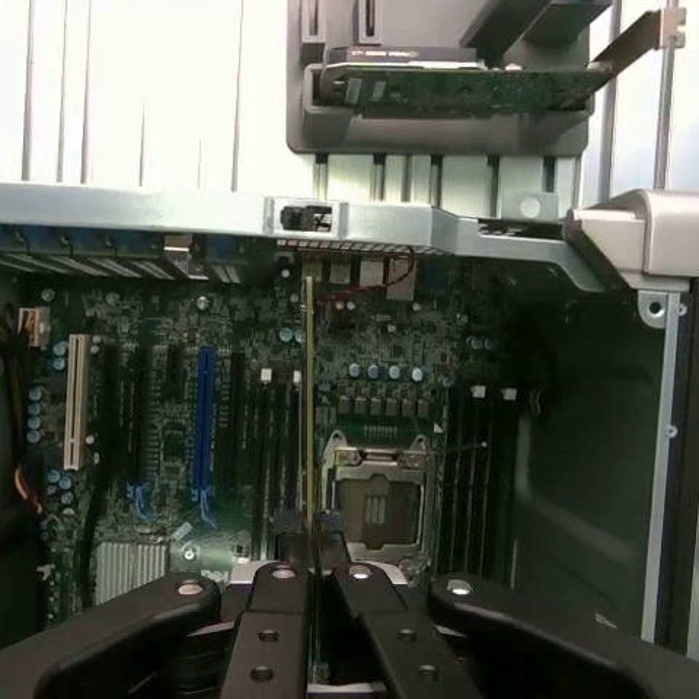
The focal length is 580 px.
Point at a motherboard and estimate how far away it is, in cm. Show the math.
Pixel: (174, 418)
Edges: (27, 452), (514, 404)
Apparent size = √((514 − 27)² + (452 − 404)²) = 489 px
True size ≈ 32.1 cm
Depth = focal length × true size / apparent size = 580 × 32.1 / 489 = 38.1 cm
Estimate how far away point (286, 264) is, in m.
0.370
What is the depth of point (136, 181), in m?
0.386
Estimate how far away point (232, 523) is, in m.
0.379
